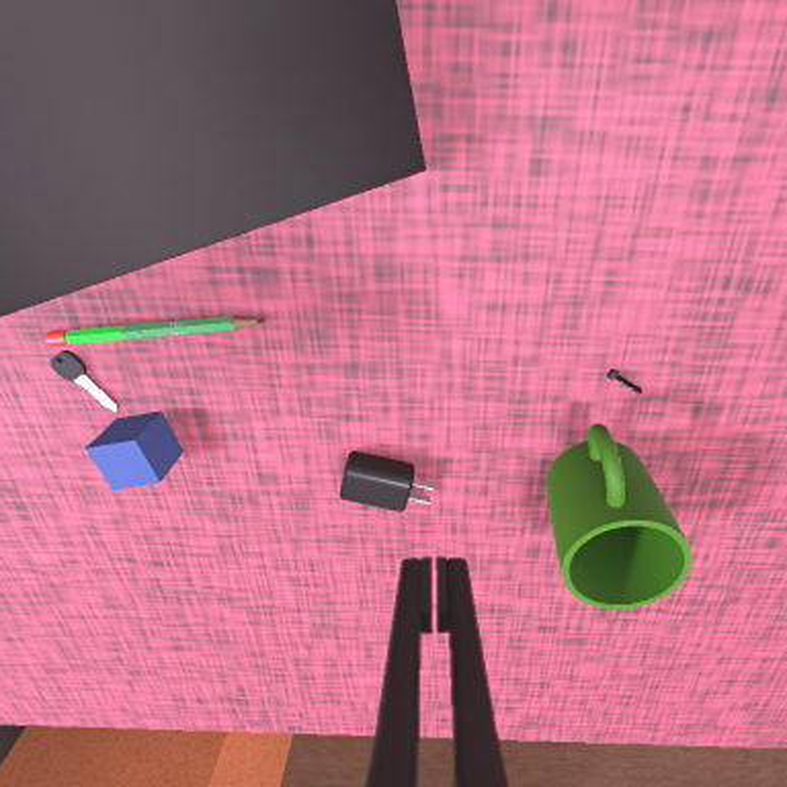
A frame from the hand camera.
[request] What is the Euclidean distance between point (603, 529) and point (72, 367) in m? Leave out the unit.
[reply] 0.34
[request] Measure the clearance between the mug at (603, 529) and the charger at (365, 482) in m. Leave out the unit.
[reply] 0.08
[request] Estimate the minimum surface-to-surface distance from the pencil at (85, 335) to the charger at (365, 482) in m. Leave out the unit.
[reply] 0.10
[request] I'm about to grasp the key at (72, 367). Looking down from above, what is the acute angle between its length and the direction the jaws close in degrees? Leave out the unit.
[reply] 58
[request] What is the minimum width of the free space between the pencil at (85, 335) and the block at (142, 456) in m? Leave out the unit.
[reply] 0.05
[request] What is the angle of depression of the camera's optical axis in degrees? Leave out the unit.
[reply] 59
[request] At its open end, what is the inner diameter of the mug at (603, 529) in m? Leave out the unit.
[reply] 0.07
